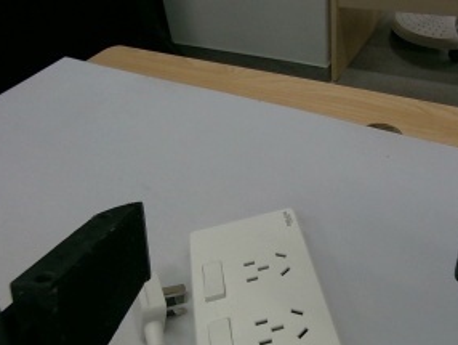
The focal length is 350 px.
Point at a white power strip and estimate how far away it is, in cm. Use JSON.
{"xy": [269, 344], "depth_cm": 20.9}
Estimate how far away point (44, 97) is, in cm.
51.3
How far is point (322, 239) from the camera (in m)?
0.28
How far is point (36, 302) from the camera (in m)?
0.06
